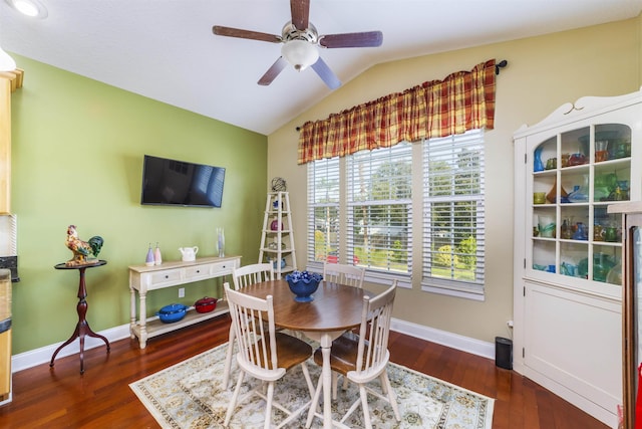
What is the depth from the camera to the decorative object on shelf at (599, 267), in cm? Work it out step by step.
Edges: (577, 265), (617, 265)
Physical size across the line of sight: about 27.9 cm
Size in the image = 617 - 577 = 40 px
Focal length: about 270 px
Distance = focal length * physical size / size in the image = 270 * 27.9 / 40 = 188.3 cm
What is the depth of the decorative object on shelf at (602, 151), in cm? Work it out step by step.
Edges: (601, 140), (601, 161)
Physical size across the line of sight: about 15.0 cm
Size in the image = 161 - 140 = 21 px
Distance = focal length * physical size / size in the image = 270 * 15.0 / 21 = 192.9 cm
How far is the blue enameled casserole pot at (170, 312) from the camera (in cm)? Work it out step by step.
Edges: (158, 317), (188, 308)
Physical size across the line of sight: about 35.3 cm
Size in the image = sqrt((188 - 158)^2 + (317 - 308)^2) = 31 px
Distance = focal length * physical size / size in the image = 270 * 35.3 / 31 = 307.5 cm
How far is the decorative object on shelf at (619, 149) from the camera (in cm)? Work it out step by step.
Edges: (607, 149), (630, 149)
Physical size across the line of sight: about 15.5 cm
Size in the image = 630 - 607 = 23 px
Distance = focal length * physical size / size in the image = 270 * 15.5 / 23 = 182.0 cm
